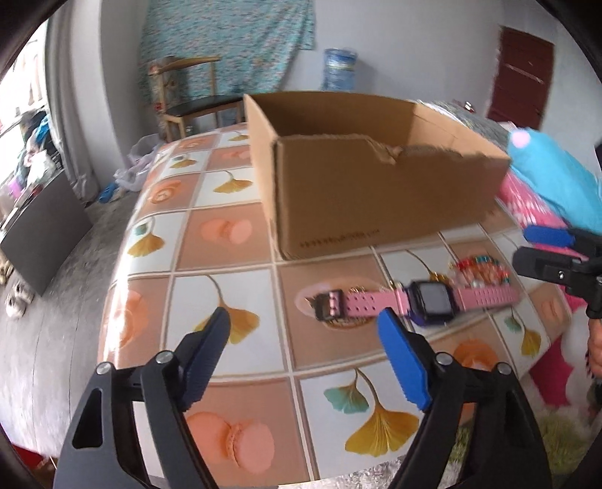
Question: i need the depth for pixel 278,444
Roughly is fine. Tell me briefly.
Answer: The depth of pixel 278,444 is 0.11m.

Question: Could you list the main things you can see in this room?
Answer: Cardboard box, watch, beaded jewelry, table, chair, water jug, curtains, door, pillow, shoes

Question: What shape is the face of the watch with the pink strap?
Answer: The watch face is a square with rounded corners.

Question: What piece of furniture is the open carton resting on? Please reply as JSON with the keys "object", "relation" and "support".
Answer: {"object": "open carton", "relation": "on", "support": "table with a tile-patterned cover"}

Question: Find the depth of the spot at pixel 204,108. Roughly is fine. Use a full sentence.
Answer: The spot at pixel 204,108 lies at roughly 0.96m from the camera.

